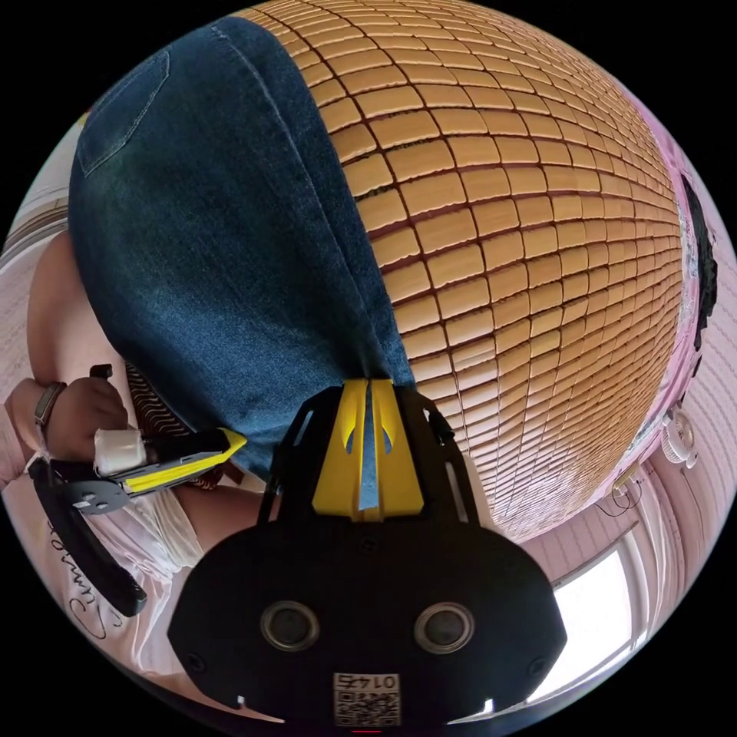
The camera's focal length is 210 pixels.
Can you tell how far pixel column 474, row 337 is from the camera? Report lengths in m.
Pixel column 474, row 337 sits about 0.189 meters away.
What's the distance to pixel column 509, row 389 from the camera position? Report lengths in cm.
Looks like 23.1 centimeters.
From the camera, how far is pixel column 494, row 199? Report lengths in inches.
I'd say 4.7 inches.
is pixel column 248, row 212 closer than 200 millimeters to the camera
Yes
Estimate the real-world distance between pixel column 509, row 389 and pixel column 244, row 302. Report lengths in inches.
My estimate is 11.6 inches.
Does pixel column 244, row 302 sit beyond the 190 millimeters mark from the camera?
No
